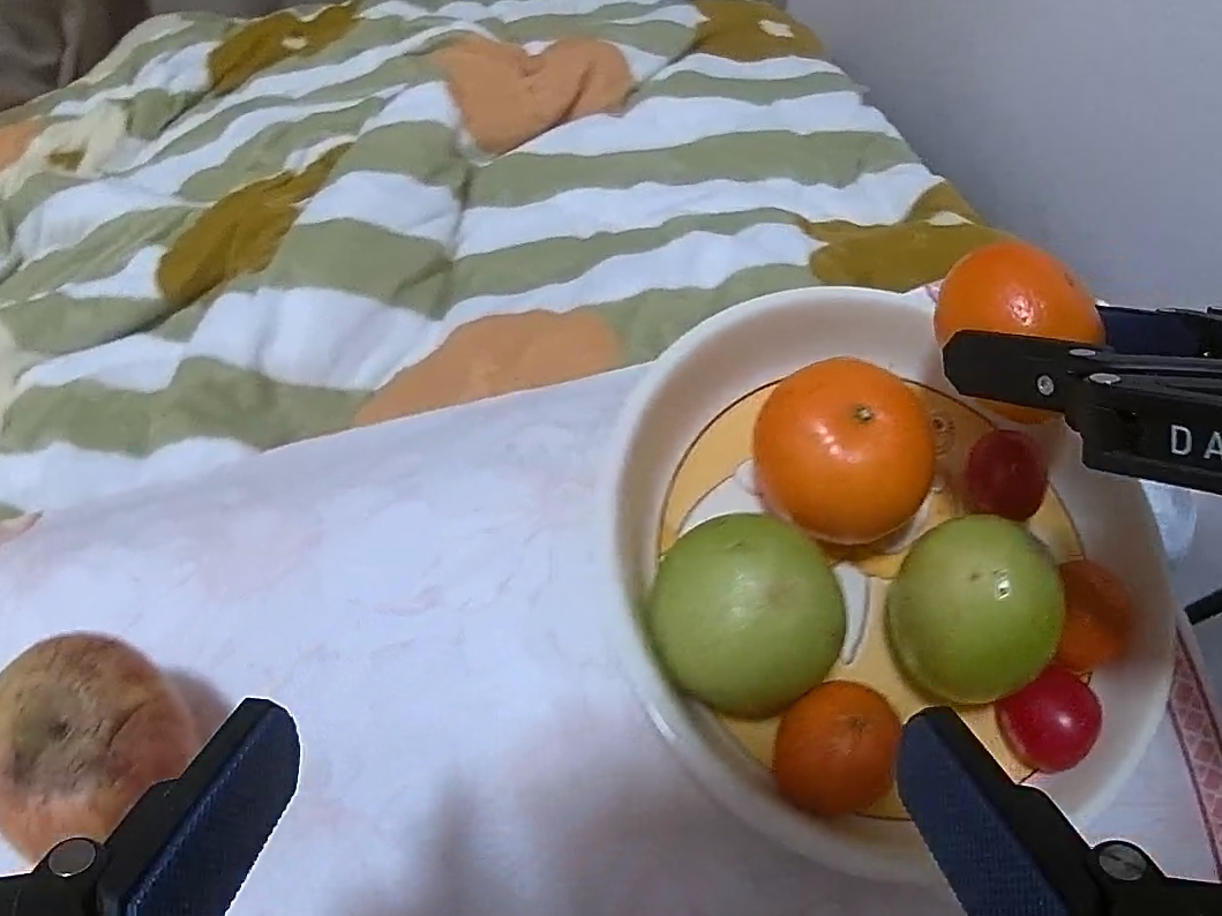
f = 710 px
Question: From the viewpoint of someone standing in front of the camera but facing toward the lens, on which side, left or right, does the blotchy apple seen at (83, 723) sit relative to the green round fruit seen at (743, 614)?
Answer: right

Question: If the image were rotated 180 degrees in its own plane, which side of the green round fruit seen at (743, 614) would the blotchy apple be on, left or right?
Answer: right

